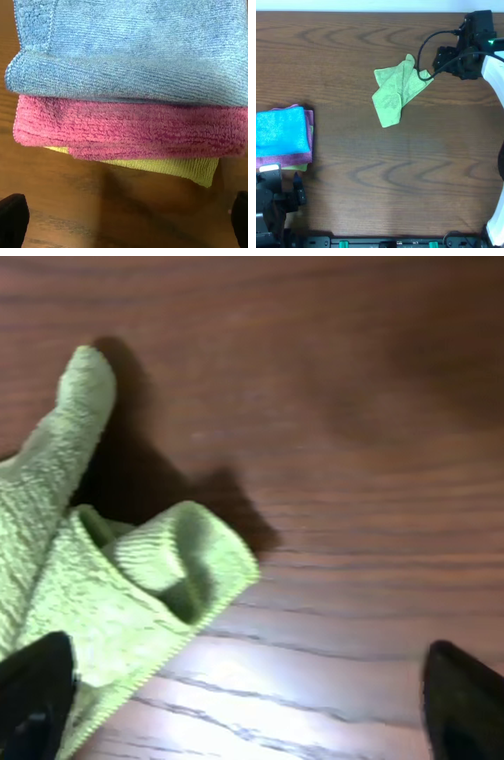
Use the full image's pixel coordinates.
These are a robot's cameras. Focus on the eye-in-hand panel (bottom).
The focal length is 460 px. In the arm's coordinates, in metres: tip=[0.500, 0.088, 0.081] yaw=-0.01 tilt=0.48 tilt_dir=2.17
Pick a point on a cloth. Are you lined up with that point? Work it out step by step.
Cloth: at (32, 585)
Spot straight below the gripper: (311, 584)
Offset right in the image ≈ -0.099 m
Offset up in the image ≈ 0.001 m
Image right, in the arm's axes = (cos(yaw), sin(yaw)) = (cos(-0.01), sin(-0.01)) = (1.000, -0.010)
Image up, in the arm's axes = (-sin(yaw), cos(yaw)) = (0.010, 1.000)
Move = offset right · image right + offset up · image up = -0.099 · (1.000, -0.010) + 0.001 · (0.010, 1.000) = (-0.099, 0.002) m
Target = tip + move = (0.500, 0.088) + (-0.099, 0.002) = (0.401, 0.090) m
Length of the move = √((-0.099)² + 0.002²) = 0.099 m
Lined up (within 0.02 m)? 0.099 ≥ 0.02, so no
